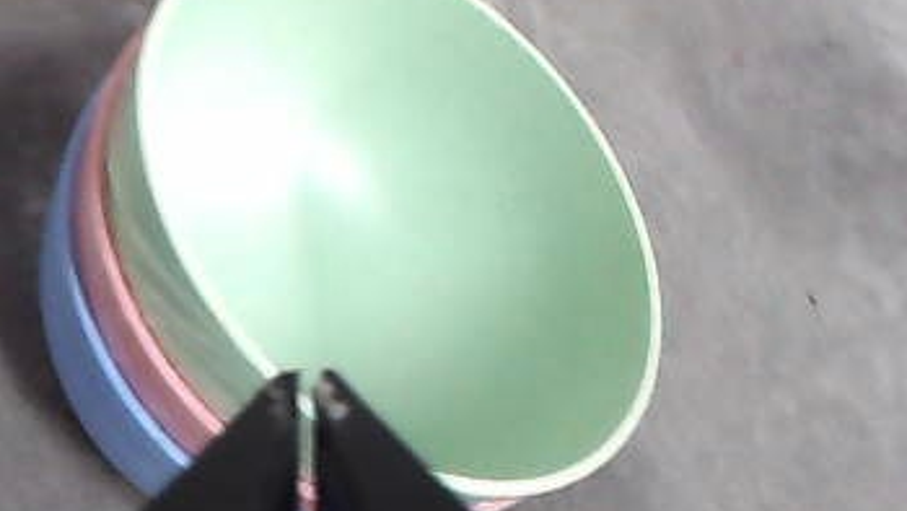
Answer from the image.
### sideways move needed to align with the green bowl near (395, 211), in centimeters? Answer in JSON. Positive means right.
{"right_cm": 2.7}

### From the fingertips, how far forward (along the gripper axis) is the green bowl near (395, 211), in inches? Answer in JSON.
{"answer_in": 8.8}

